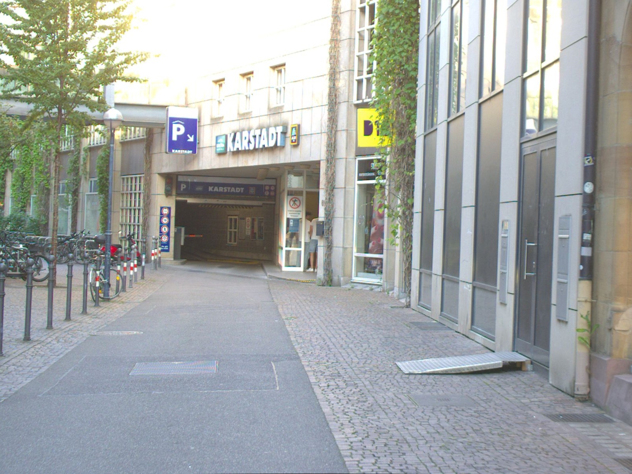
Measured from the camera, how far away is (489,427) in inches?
408

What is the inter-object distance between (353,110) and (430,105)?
10.1 meters

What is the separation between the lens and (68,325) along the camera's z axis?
20337 millimetres

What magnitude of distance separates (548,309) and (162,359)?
4.52m

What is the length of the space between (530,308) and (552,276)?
1090 mm

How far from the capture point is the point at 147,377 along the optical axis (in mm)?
13726

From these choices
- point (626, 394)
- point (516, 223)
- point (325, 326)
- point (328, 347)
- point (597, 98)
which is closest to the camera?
point (626, 394)

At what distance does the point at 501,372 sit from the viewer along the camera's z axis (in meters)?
14.1

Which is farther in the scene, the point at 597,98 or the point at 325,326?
the point at 325,326

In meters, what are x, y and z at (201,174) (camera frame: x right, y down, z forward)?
(-4.11, -2.23, 48.63)

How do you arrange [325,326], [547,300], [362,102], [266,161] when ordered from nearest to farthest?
[547,300], [325,326], [362,102], [266,161]

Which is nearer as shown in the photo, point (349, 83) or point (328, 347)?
point (328, 347)

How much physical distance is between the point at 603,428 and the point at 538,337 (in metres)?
3.67

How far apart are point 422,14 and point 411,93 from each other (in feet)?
4.80

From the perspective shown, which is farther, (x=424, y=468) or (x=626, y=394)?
(x=626, y=394)

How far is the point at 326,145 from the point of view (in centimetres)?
3591

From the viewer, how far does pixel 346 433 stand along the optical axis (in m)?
9.96

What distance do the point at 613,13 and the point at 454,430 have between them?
4.03 meters

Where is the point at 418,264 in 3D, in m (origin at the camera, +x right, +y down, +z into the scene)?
(1.93, 0.51, 25.47)

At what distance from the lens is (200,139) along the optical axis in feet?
144

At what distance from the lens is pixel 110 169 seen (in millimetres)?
53462

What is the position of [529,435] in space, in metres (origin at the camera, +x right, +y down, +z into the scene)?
(1.57, 1.45, 9.92)

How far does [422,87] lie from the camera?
82.5 feet
